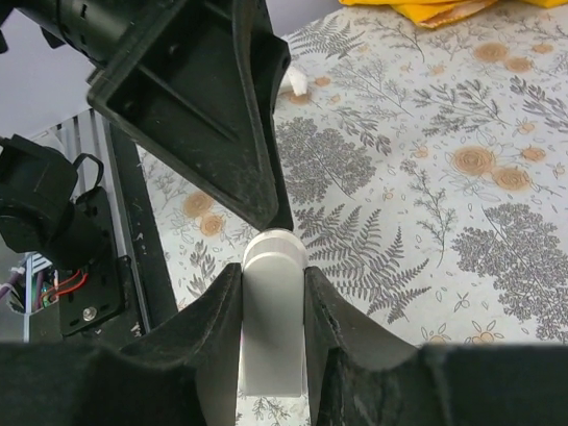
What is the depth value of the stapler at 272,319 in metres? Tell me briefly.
Maybe 0.144 m.
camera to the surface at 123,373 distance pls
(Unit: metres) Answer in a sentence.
The surface at 123,373 sits about 0.041 m away.
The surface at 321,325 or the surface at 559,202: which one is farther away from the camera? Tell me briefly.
The surface at 559,202.
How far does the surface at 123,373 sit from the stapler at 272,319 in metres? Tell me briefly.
About 0.107 m apart.
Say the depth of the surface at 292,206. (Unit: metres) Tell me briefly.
Close to 0.443 m.
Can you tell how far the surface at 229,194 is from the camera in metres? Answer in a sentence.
I'd say 0.162 m.
